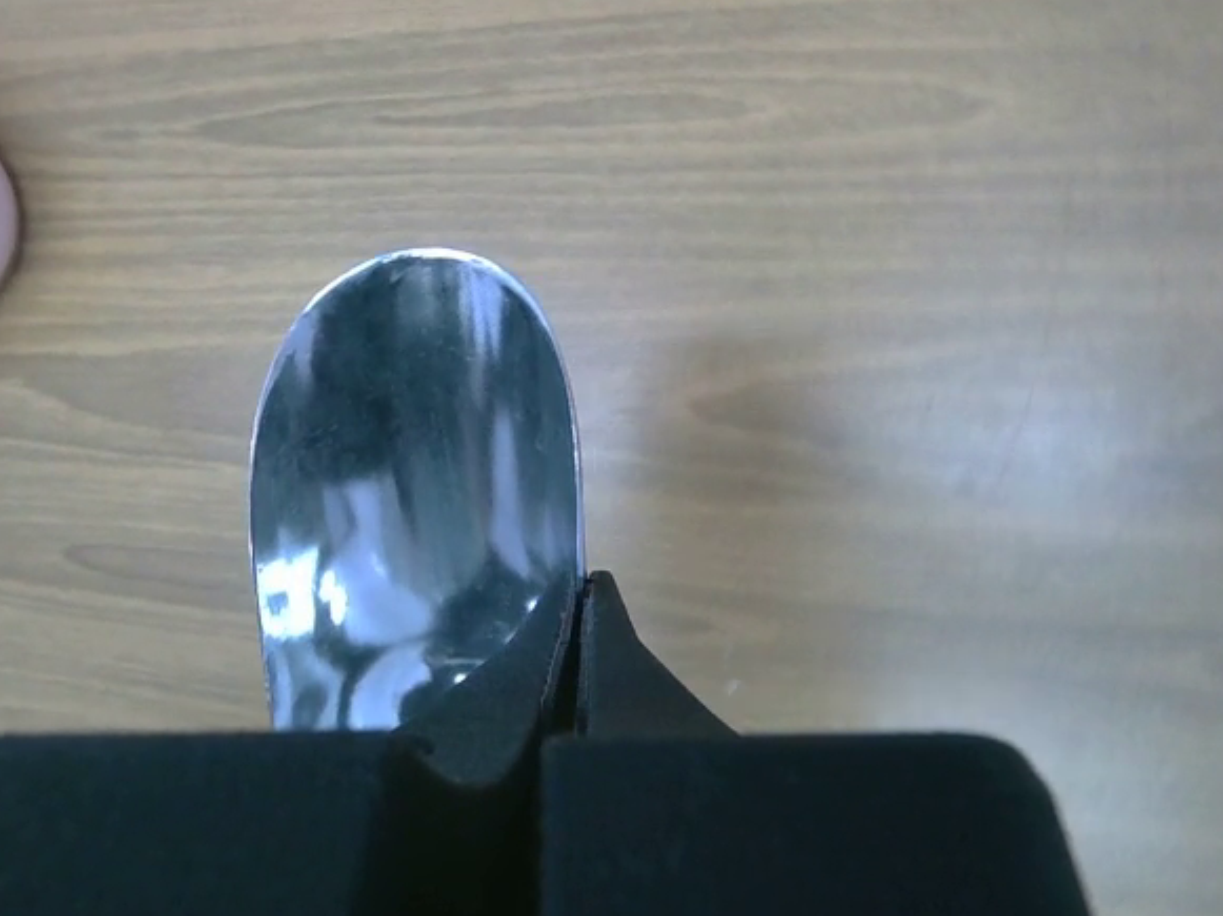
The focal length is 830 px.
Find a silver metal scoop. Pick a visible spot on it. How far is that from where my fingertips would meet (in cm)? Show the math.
Where the fingertips would meet: pixel (582, 592), depth: about 14.9 cm
Silver metal scoop: pixel (415, 483), depth: about 14.0 cm
Forward = object depth - fingertip depth = 14.0 - 14.9 = -0.9 cm
Right of the fingertips: about -2.8 cm
Down from the fingertips: about -2.0 cm
Total distance = sqrt(forward^2 + right^2 + down^2) = sqrt((-0.9)^2 + (-2.8)^2 + (-2.0)^2) = 3.6 cm
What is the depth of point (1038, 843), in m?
0.03
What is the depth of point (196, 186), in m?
0.31
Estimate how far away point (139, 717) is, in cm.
32.8
